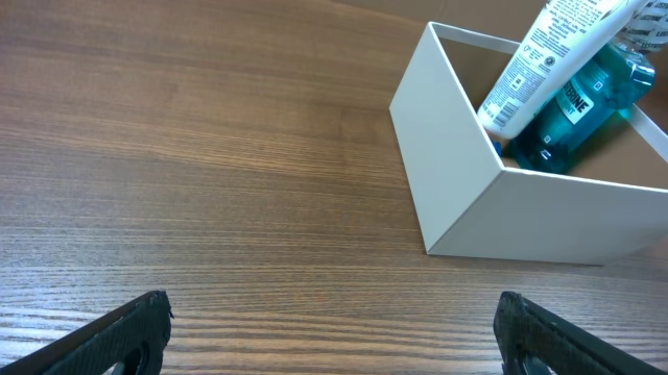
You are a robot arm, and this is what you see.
The white lotion tube at (576,24) lies ahead of the gripper tips, along the gripper axis, by 0.232 m.
Getting the TCP in line with the white lotion tube at (576,24) takes 0.196 m right and 0.072 m up.
Seen from the camera, the blue mouthwash bottle at (613,79) lies at a depth of 0.279 m.
To aim the arm at the blue mouthwash bottle at (613,79), jog it 0.232 m right and 0.031 m up.
